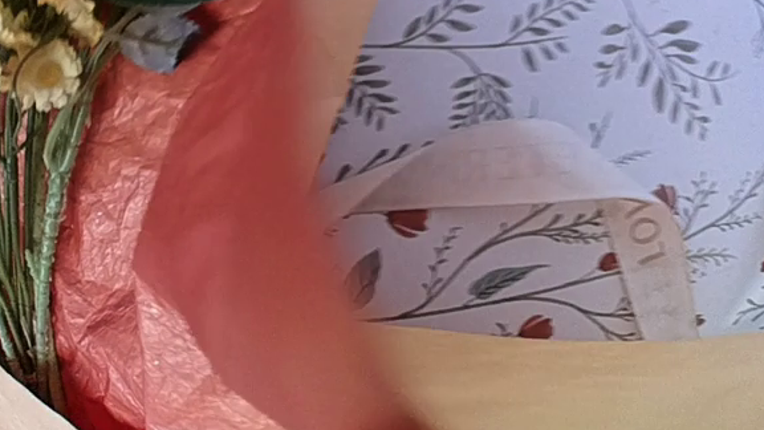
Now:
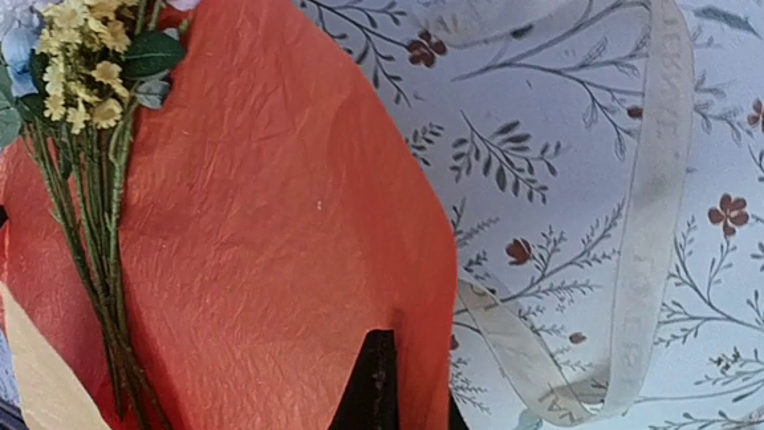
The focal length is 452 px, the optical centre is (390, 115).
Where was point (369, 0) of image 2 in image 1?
out of view
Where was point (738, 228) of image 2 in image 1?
out of view
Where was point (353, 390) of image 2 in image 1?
on the gripper
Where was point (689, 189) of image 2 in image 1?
out of view
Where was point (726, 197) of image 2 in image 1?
out of view
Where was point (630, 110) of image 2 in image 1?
out of view
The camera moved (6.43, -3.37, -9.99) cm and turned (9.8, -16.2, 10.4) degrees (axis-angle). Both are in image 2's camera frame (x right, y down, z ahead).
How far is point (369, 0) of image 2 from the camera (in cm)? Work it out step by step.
Match in image 1: out of view, so can't triangulate
Depth ≈ 23.1 cm
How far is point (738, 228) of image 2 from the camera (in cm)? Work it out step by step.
Match in image 1: out of view, so can't triangulate
Depth ≈ 15.2 cm
